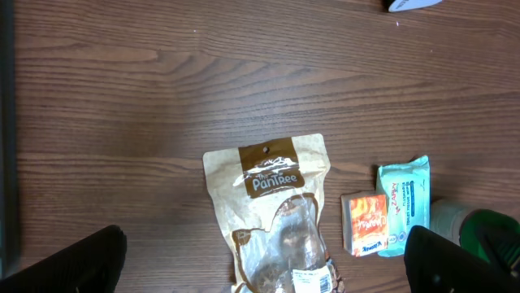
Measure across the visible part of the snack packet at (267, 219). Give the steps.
Physical size ≈ 12.8 cm
Opposite edges: (219, 225), (320, 214)
Size in the image = √((320 - 219)² + (225 - 214)²) = 102 px
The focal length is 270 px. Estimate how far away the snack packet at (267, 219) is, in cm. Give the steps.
Depth = focal length · physical size / size in the image = 270 · 12.8 / 102 = 33.9 cm
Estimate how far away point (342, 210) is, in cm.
35.4
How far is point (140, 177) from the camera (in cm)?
30.4
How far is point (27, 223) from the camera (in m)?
0.28
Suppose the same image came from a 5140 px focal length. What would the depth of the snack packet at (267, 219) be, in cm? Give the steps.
Depth = focal length · physical size / size in the image = 5140 · 12.8 / 102 = 645.0 cm
